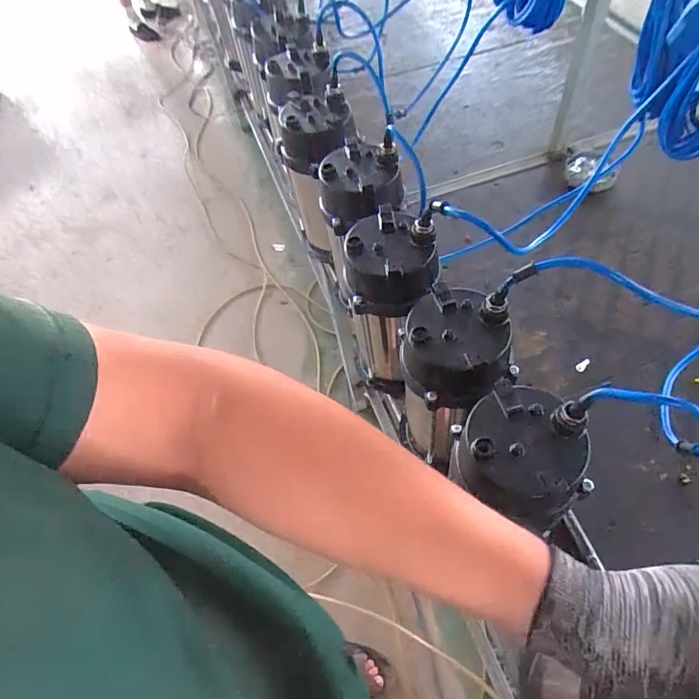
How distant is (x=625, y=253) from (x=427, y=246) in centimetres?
50.6

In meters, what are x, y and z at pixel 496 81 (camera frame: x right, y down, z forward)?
(0.372, -0.664, 1.175)

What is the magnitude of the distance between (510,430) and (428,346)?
12.1 cm

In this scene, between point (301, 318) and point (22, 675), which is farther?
point (301, 318)

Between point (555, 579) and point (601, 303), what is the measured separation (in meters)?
0.620

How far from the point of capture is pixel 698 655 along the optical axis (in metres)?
0.205

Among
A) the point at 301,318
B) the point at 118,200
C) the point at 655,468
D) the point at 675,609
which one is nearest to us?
the point at 675,609

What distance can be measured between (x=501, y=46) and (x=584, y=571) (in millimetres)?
1298

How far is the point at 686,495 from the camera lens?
1.942ft

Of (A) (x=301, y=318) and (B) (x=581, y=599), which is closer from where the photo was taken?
(B) (x=581, y=599)

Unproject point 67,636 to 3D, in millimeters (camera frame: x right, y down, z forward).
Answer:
(-111, 115, 193)

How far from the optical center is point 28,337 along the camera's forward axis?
23.5 centimetres

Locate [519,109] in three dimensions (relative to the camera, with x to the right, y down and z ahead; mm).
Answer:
(380, -524, 1028)

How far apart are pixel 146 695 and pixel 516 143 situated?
1.094m

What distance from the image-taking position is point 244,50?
104.5 centimetres

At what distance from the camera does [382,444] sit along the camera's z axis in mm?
300

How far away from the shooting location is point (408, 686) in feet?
3.793

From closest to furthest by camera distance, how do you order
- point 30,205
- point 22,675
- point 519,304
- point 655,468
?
point 22,675
point 655,468
point 519,304
point 30,205

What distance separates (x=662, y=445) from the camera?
0.613m

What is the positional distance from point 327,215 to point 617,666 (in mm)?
596

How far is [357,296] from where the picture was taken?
577 millimetres

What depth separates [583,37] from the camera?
79.8cm

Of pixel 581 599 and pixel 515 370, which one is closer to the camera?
pixel 581 599
